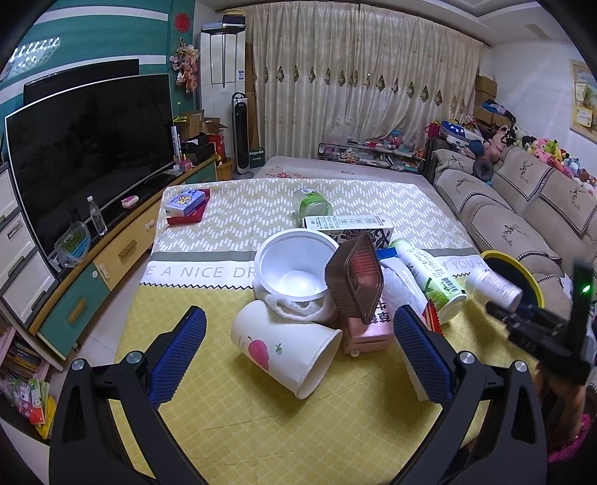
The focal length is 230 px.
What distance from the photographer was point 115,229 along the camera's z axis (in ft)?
3.26

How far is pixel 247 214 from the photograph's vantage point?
419 millimetres

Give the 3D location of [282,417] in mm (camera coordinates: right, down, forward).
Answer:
(-12, 153, 163)

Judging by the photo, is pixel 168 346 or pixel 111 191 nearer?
pixel 168 346

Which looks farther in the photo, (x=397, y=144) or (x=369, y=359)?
(x=397, y=144)

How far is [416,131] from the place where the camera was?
236.3 cm

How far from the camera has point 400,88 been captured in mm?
2066

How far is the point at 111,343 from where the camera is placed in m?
0.82

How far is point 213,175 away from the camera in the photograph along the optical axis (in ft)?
6.62

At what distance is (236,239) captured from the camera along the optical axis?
0.36m

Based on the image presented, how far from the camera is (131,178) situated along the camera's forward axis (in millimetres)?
1319

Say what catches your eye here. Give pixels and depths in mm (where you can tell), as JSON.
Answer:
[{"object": "TV screen", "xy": [82, 149]}, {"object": "paper cup", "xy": [286, 347], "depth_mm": 162}]

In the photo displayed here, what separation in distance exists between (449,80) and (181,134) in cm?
307.6

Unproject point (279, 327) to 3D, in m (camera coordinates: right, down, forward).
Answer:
(-0.014, 0.066, 0.177)

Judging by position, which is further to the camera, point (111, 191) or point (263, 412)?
point (111, 191)

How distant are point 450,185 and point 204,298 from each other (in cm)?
207.6

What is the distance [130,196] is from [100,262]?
1.895 feet

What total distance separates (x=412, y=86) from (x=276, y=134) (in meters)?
1.85
